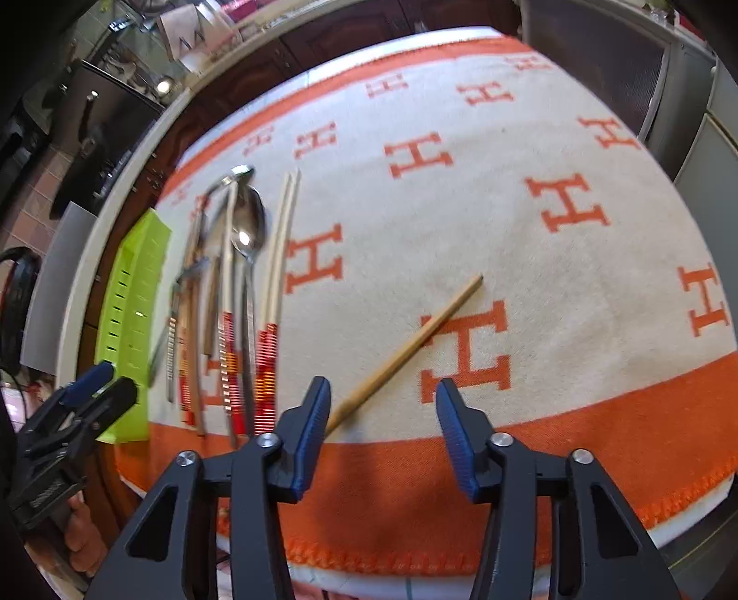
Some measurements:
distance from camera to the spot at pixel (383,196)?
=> 191 millimeters, roughly.
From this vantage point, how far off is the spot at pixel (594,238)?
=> It's 131 millimeters away.
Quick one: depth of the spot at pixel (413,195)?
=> Around 182 millimeters.
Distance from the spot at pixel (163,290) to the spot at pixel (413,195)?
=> Just about 312 millimeters.
